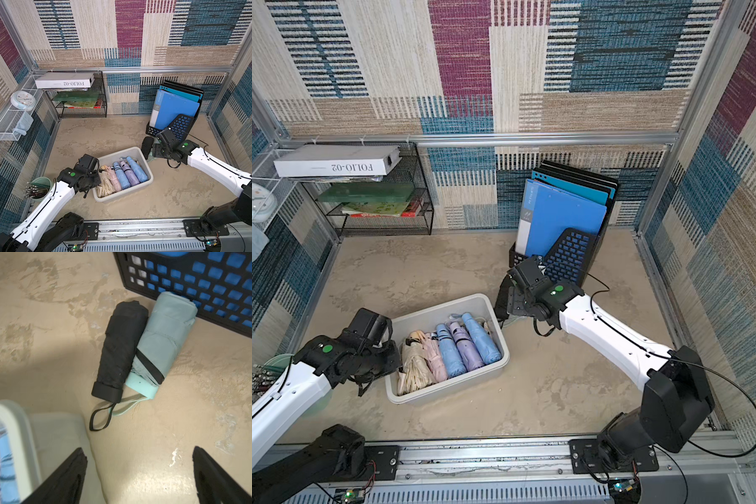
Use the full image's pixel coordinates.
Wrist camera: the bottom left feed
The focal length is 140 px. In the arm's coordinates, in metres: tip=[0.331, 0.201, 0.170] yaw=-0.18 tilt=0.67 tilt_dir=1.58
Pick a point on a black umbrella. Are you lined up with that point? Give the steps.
Black umbrella: pixel (120, 348)
Where the gripper would land if it went straight down: (152, 426)
Error right in the picture: about -0.048 m
Error up in the picture: about 0.118 m
Picture right, in the arm's axes = (cos(yaw), sin(yaw)) = (cos(-0.18), sin(-0.18)) = (0.984, -0.179)
Picture up, in the arm's axes = (-sin(yaw), cos(yaw)) = (0.179, 0.984)
Move = error right * picture right + error up * picture up = -0.048 * (0.984, -0.179) + 0.118 * (0.179, 0.984) = (-0.026, 0.125) m
Goal = tip + move = (0.331, 0.201) + (-0.026, 0.125) = (0.305, 0.326) m
Distance to move = sqrt((-0.026)^2 + 0.125^2) = 0.128 m
Lined up (within 0.02 m)? 0.128 >= 0.02, so no
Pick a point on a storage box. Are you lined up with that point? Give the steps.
Storage box: pixel (5, 409)
Where the gripper would land if it went straight down: (152, 426)
Error right in the picture: about -0.124 m
Error up in the picture: about 0.029 m
Picture right, in the arm's axes = (cos(yaw), sin(yaw)) = (cos(-0.18), sin(-0.18)) = (0.984, -0.179)
Picture up, in the arm's axes = (-sin(yaw), cos(yaw)) = (0.179, 0.984)
Move = error right * picture right + error up * picture up = -0.124 * (0.984, -0.179) + 0.029 * (0.179, 0.984) = (-0.117, 0.051) m
Goal = tip + move = (0.331, 0.201) + (-0.117, 0.051) = (0.214, 0.252) m
Distance to move = sqrt((-0.117)^2 + 0.051^2) = 0.128 m
Lined up (within 0.02 m)? 0.128 >= 0.02, so no
